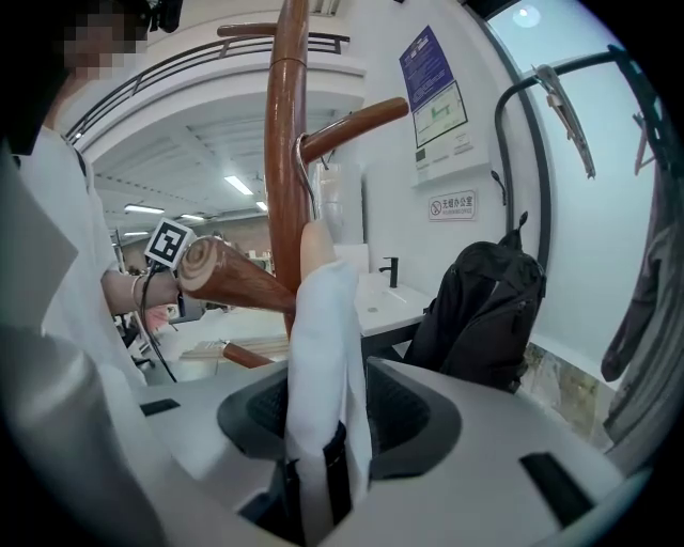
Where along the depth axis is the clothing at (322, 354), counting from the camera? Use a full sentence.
The depth of the clothing at (322, 354) is 0.08 m.

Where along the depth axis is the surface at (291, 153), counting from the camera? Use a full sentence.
The depth of the surface at (291, 153) is 0.10 m.

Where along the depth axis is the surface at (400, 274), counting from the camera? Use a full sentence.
The depth of the surface at (400, 274) is 0.97 m.

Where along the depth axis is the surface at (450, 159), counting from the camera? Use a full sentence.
The depth of the surface at (450, 159) is 0.47 m.

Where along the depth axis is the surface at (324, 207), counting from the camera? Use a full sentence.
The depth of the surface at (324, 207) is 1.22 m.

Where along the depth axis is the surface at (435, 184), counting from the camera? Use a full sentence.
The depth of the surface at (435, 184) is 0.61 m.

